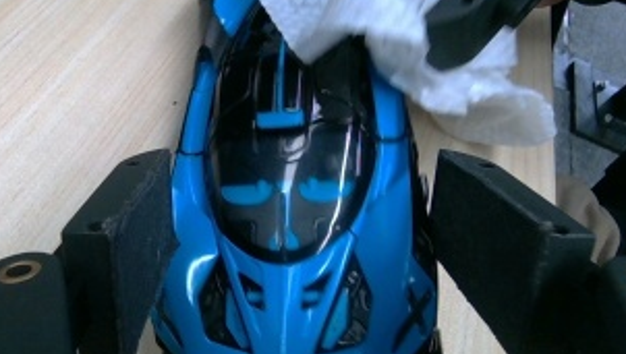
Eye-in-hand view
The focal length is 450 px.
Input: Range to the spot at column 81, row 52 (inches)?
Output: The spot at column 81, row 52 is at a depth of 6.1 in.
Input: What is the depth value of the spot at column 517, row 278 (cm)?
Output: The estimated depth of the spot at column 517, row 278 from the camera is 7.5 cm.
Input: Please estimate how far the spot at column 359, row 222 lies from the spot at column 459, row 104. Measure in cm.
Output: The spot at column 459, row 104 lies at a distance from the spot at column 359, row 222 of about 5.0 cm.
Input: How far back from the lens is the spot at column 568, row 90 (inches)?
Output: The spot at column 568, row 90 lies at roughly 53.3 in from the camera.
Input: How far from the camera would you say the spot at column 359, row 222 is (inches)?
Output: Relative to the camera, the spot at column 359, row 222 sits at a depth of 3.6 in.
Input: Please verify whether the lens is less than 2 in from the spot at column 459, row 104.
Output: no
